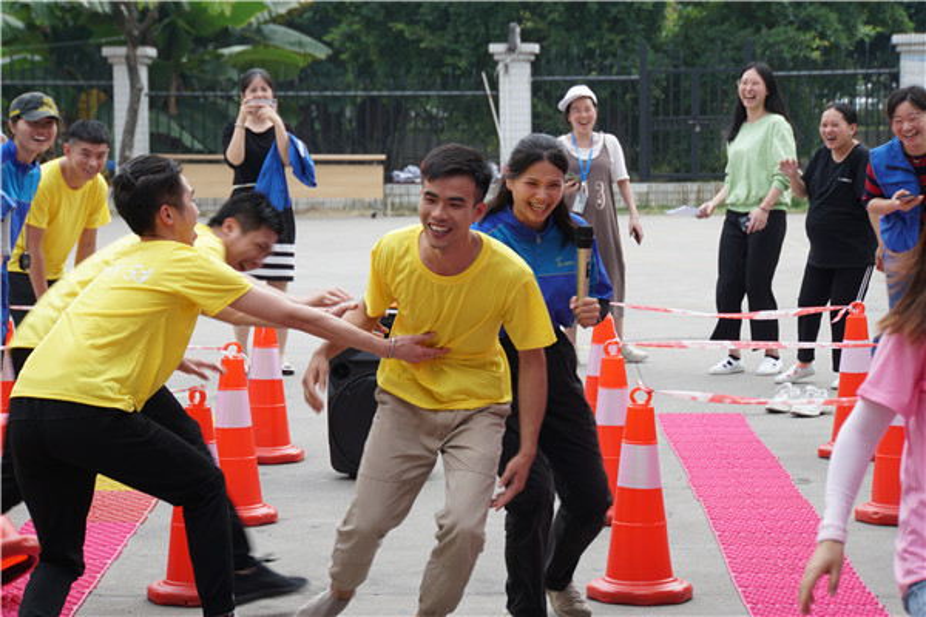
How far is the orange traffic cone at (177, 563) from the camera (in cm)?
806.9
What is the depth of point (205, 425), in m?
8.634
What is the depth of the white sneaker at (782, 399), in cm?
1422.7
